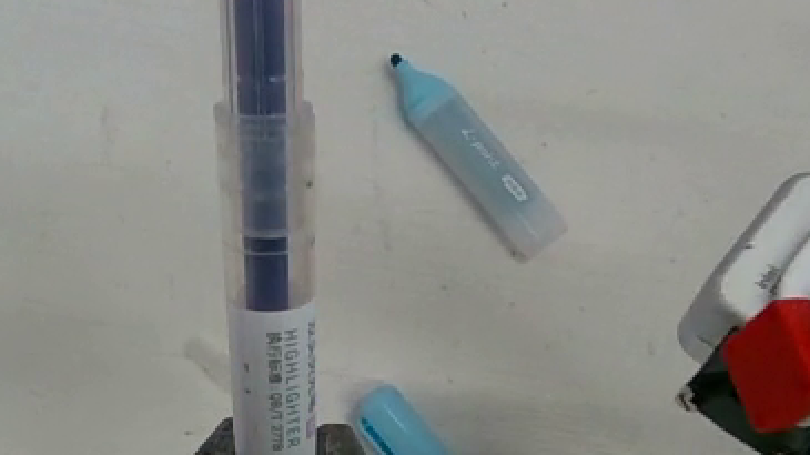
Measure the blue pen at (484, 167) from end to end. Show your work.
Real size ≈ 10.3 cm
Opposite edges: (392, 55), (547, 244)
Size in pixels = √((547 - 392)² + (244 - 55)²) = 244 px
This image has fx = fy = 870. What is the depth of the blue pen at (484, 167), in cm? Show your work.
Depth = focal length × real size / size in pixels = 870 × 10.3 / 244 = 36.7 cm
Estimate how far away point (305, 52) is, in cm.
36.9
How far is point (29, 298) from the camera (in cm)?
32.7
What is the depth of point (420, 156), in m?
0.366
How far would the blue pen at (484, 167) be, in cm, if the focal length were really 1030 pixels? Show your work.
Depth = focal length × real size / size in pixels = 1030 × 10.3 / 244 = 43.5 cm
